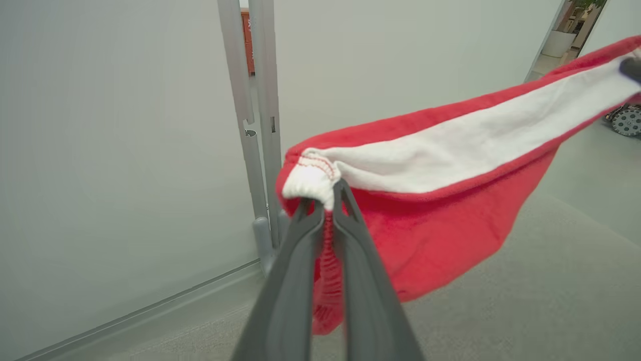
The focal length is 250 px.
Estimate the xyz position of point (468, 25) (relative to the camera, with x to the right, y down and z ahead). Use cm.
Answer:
(36.0, -36.0, 57.9)

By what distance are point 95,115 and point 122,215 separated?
19.9 centimetres

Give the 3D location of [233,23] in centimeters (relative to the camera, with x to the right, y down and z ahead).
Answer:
(-13.3, -23.0, 36.8)

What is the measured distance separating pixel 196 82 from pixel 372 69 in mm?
347

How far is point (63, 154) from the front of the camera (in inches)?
13.87

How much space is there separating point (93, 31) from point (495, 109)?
1.504 feet

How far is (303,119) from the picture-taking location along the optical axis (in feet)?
1.69

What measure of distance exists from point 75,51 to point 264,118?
0.917 feet

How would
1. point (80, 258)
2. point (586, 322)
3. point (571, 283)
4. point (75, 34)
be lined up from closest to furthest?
point (75, 34), point (586, 322), point (571, 283), point (80, 258)

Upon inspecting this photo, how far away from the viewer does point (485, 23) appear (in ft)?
1.97

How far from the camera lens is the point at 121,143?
1.261 ft

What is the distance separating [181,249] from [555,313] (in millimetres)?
700

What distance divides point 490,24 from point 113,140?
0.87m

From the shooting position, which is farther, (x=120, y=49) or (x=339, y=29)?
(x=339, y=29)

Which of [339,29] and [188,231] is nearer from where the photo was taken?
[339,29]

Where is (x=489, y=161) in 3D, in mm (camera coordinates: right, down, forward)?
(128, -9, 184)

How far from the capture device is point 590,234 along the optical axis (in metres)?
0.49

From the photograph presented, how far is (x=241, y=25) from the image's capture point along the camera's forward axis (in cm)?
37.5

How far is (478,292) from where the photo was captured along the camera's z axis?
0.36 m

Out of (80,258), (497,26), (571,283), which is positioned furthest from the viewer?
(497,26)

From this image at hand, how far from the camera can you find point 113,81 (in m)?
0.34

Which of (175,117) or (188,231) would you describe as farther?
(188,231)

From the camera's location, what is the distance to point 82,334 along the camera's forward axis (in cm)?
53.0
